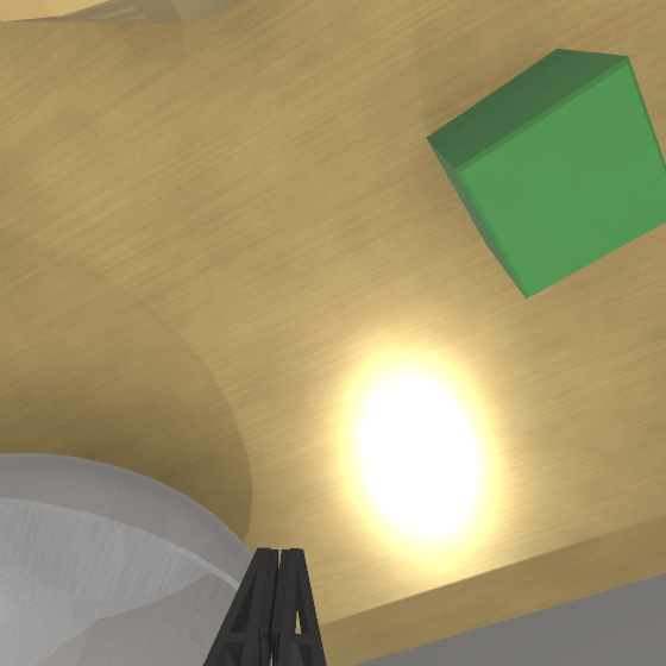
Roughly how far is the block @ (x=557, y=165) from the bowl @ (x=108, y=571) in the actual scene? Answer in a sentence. The bowl @ (x=108, y=571) lies at a distance from the block @ (x=557, y=165) of about 26.8 cm.
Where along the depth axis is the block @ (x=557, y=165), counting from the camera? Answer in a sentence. Seen from the camera, the block @ (x=557, y=165) lies at a depth of 12.4 cm.
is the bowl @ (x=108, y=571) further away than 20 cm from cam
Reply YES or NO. YES
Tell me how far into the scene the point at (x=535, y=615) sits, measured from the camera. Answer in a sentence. From where the picture was taken, the point at (x=535, y=615) is about 42.8 cm away.
